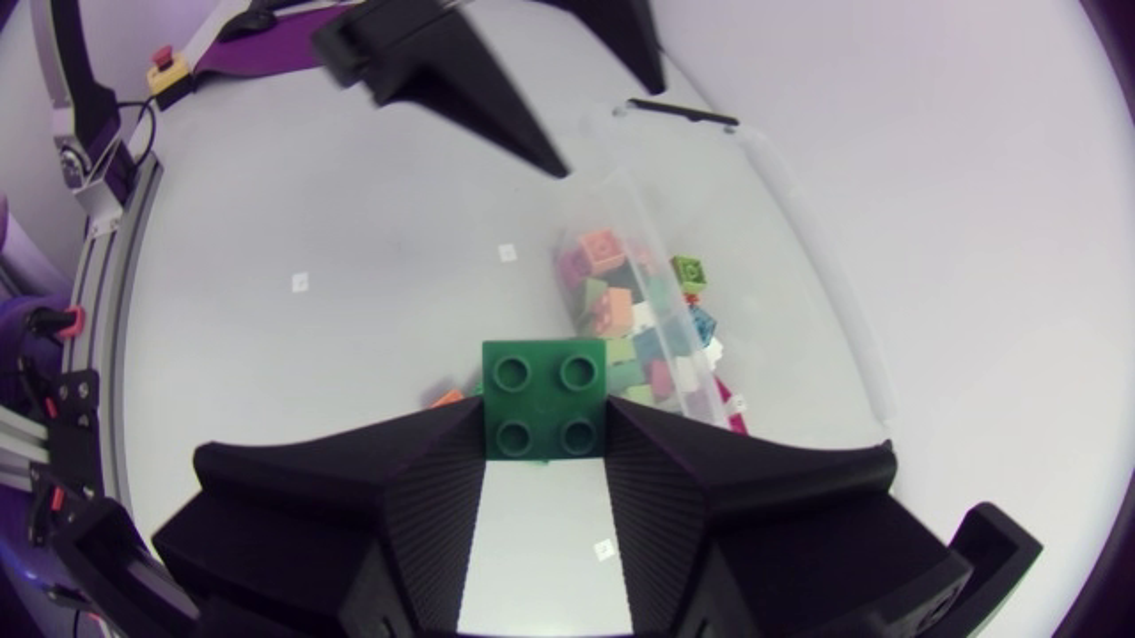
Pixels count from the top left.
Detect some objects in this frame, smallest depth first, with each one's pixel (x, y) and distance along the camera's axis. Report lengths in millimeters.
- white toy brick: [685, 378], 178 mm
- pink toy brick: [660, 381], 222 mm
- white toy brick: [644, 318], 230 mm
- blue toy brick: [648, 344], 232 mm
- clear plastic box: [618, 284], 261 mm
- orange toy brick: [602, 250], 279 mm
- orange toy brick: [612, 312], 279 mm
- pink toy brick: [573, 264], 342 mm
- blue toy brick: [704, 323], 351 mm

